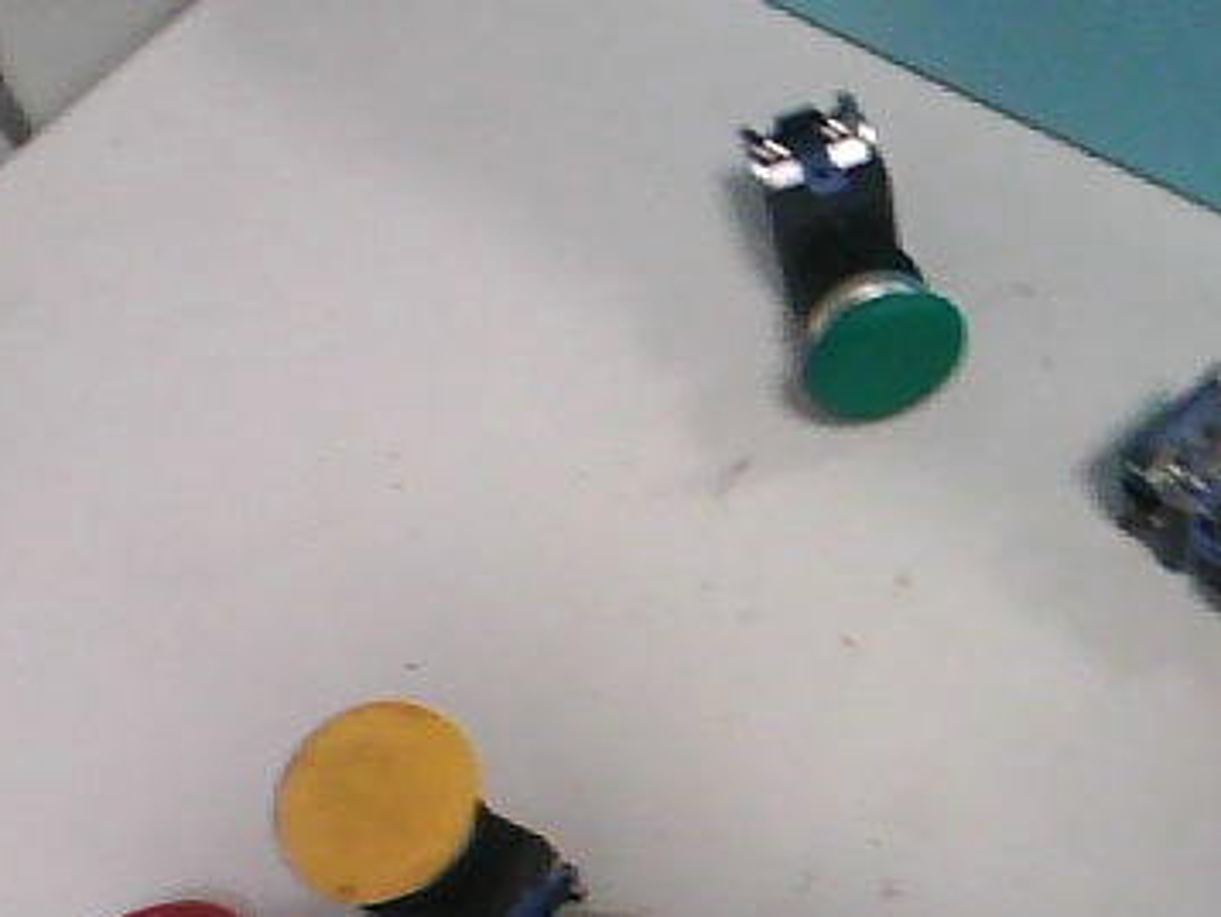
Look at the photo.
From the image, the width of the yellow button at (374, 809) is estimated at 3.4cm.
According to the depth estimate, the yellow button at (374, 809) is 27.4cm from the camera.
